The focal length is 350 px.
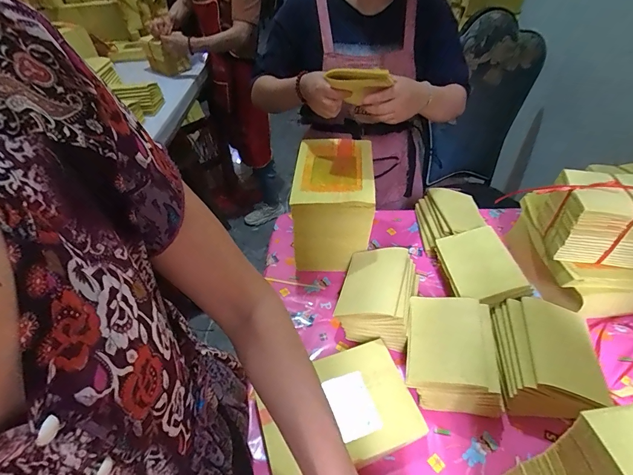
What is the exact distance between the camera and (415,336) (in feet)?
1.936

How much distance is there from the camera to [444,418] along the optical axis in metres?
0.558

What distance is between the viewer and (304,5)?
2.982ft

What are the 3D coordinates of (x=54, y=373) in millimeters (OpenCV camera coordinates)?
(-131, 68, 175)

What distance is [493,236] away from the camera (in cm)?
70.6

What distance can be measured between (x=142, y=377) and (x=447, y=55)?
1.012 meters

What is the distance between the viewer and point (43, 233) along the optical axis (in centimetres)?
17.3

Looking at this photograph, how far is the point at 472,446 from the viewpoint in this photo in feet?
1.744

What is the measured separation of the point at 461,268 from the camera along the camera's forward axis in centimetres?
68.6

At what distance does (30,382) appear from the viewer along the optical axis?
0.164 metres

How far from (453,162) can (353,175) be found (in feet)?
3.139

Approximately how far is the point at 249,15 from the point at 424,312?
131.6 centimetres

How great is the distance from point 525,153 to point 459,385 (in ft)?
3.620

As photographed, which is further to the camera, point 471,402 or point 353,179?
point 353,179

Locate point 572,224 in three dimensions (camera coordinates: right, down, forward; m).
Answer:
(0.429, -0.022, 0.588)

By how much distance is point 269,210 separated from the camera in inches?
79.46

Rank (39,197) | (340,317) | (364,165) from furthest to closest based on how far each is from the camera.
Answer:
(364,165)
(340,317)
(39,197)

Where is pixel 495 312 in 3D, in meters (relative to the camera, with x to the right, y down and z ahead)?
(0.322, 0.135, 0.630)

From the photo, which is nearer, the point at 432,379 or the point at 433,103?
the point at 432,379

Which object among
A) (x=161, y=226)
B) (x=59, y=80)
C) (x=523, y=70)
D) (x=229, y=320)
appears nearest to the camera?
(x=59, y=80)

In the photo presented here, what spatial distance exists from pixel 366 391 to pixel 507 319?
0.276 meters

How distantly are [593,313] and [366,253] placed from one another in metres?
0.448

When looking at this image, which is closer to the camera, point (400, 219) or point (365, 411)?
point (365, 411)
